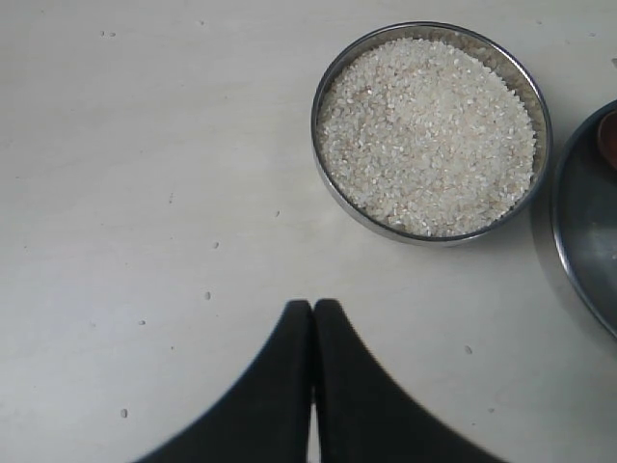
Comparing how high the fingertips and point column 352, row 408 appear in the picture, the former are higher.
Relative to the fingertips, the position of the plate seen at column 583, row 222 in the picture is higher.
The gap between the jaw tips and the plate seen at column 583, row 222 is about 27.1 centimeters.
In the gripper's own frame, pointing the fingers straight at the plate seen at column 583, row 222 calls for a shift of 18.2 centimeters right and 4.8 centimeters down.
